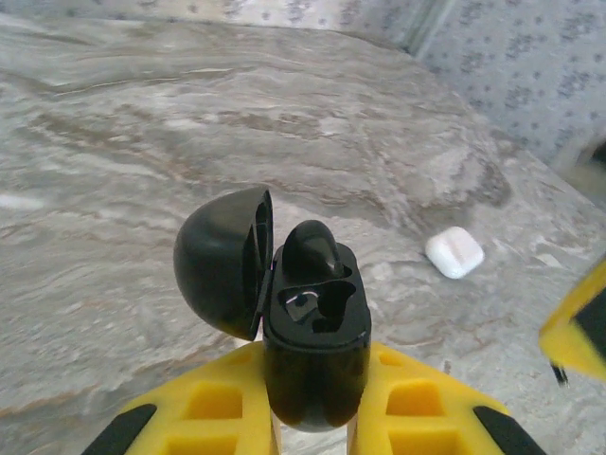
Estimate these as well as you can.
nearer the camera? the black charging case located at (314,327) or the closed white charging case located at (454,252)
A. the black charging case B. the closed white charging case
A
How much deeper does the spot at (494,357) sit in the image than the spot at (179,261)?
A. 231 millimetres B. 367 millimetres C. 583 millimetres D. 145 millimetres
A
Which is at a greater distance from the camera, the spot at (490,285) or the spot at (38,188)?
A. the spot at (38,188) B. the spot at (490,285)
B
How far is the black charging case located at (314,327) to the spot at (323,142)?
A. 555 millimetres B. 366 millimetres C. 241 millimetres D. 843 millimetres
B
In this picture, how far from the camera is the spot at (476,316)?
A. 163 millimetres B. 327 millimetres C. 231 millimetres
B
Quick one: depth of the spot at (560,34)?
A. 1335 millimetres B. 599 millimetres C. 401 millimetres D. 894 millimetres
B
